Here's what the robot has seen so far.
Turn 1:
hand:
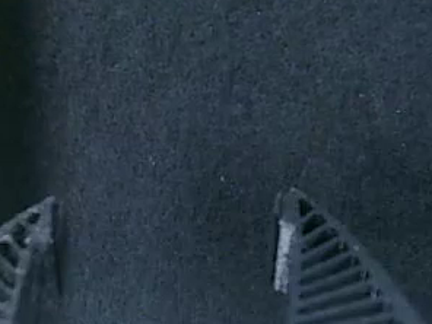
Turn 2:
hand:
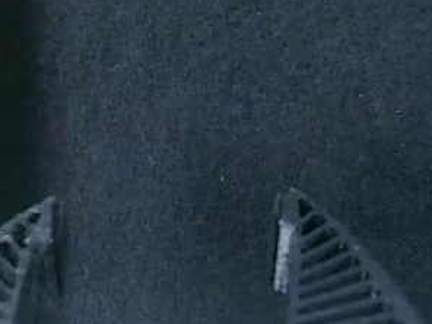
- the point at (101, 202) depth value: 6.9 inches.
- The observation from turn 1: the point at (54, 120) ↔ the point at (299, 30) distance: 2.9 inches.
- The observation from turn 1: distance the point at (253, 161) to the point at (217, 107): 0.7 inches.
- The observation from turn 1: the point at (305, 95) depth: 7.3 inches.
